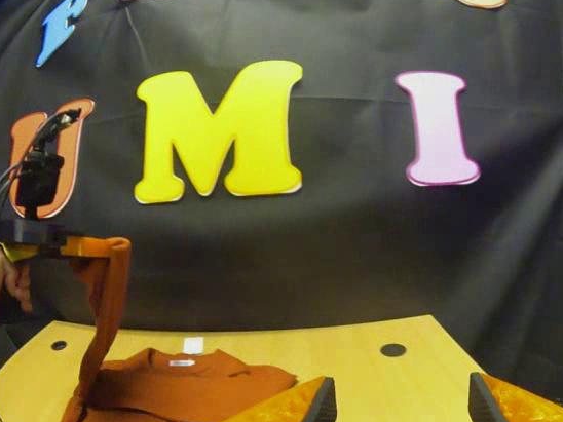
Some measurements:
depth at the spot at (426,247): 678mm
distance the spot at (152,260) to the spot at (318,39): 652mm
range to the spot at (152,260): 694mm
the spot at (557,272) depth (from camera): 615mm
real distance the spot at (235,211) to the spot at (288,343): 337mm
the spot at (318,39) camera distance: 652mm
